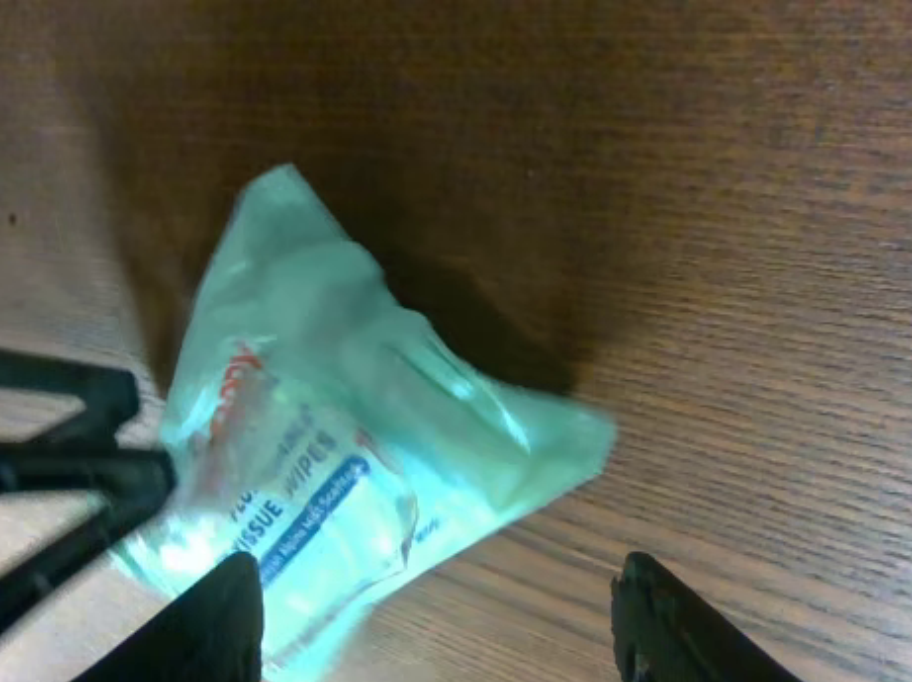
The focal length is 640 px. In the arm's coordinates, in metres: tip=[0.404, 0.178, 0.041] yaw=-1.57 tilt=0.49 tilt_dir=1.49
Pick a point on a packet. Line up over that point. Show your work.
Packet: at (363, 455)
Where the gripper would land: (489, 508)
Error right in the image ≈ -0.022 m
Error up in the image ≈ 0.008 m
Image right, in the arm's axes = (cos(yaw), sin(yaw)) = (cos(-1.57), sin(-1.57)) = (0.001, -1.000)
Image up, in the arm's axes = (-sin(yaw), cos(yaw)) = (1.000, 0.001)
Move = error right × image right + error up × image up = -0.022 × (0.001, -1.000) + 0.008 × (1.000, 0.001) = (0.008, 0.022) m
Goal = tip + move = (0.404, 0.178) + (0.008, 0.022) = (0.412, 0.200) m
Distance to move = √(0.008² + 0.022²) = 0.023 m
Lined up already (within 0.02 m)? 0.023 ≥ 0.02, so no
